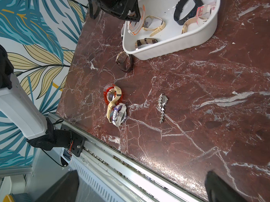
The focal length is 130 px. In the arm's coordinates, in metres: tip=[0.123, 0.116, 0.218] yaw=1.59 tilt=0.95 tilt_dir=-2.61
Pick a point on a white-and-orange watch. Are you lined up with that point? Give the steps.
White-and-orange watch: pixel (137, 26)
Going straight down, the gripper lands at: (199, 161)
Offset right in the picture ≈ -0.117 m
Offset up in the picture ≈ 0.344 m
Picture right, in the arm's axes = (cos(yaw), sin(yaw)) = (cos(1.59), sin(1.59)) = (-0.019, 1.000)
Picture up, in the arm's axes = (-sin(yaw), cos(yaw)) = (-1.000, -0.019)
Move = offset right × picture right + offset up × picture up = -0.117 × (-0.019, 1.000) + 0.344 × (-1.000, -0.019) = (-0.342, -0.124) m
Target = tip + move = (0.123, 0.116) + (-0.342, -0.124) = (-0.219, -0.008) m
Distance to move = √((-0.342)² + (-0.124)²) = 0.364 m
Lined up (within 0.02 m)? 0.364 ≥ 0.02, so no
